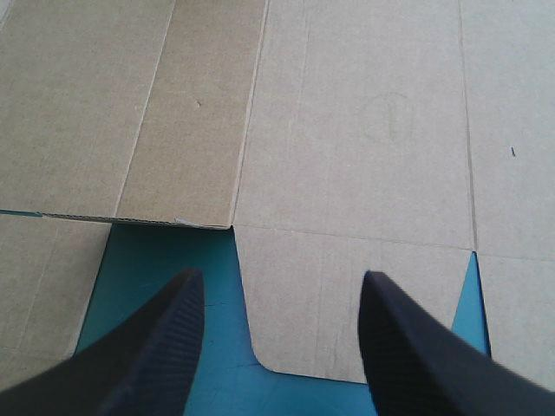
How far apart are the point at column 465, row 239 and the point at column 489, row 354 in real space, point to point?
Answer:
roughly 3.2 inches
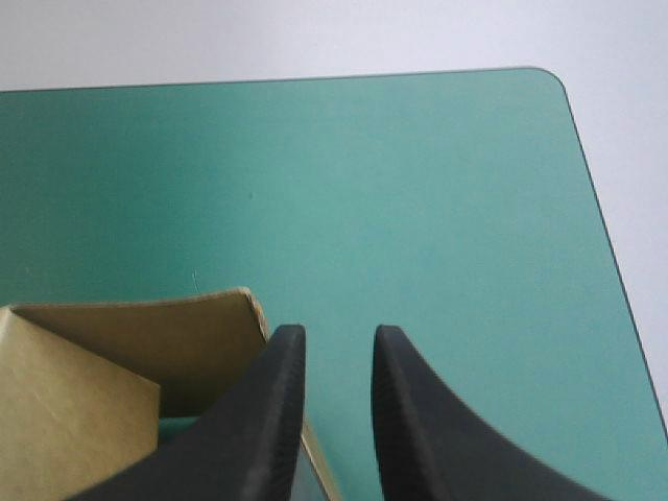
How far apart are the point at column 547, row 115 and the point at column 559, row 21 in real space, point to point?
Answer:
roughly 5.5 inches
